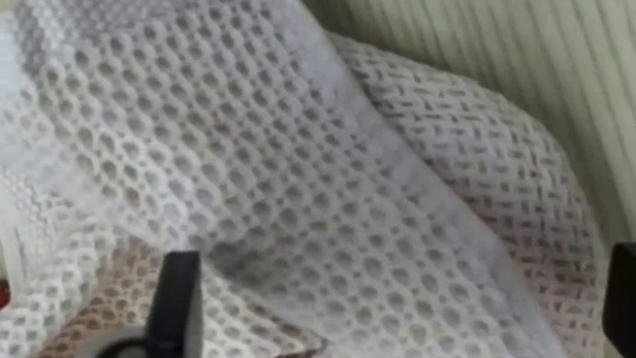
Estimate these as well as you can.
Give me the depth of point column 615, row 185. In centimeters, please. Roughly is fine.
20 cm, roughly.

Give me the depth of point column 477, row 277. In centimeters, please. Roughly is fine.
16 cm, roughly.

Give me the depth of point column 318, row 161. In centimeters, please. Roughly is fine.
17 cm, roughly.

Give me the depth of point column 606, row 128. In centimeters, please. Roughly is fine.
20 cm, roughly.

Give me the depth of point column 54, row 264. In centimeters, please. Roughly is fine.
19 cm, roughly.

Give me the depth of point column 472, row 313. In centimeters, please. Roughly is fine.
16 cm, roughly.

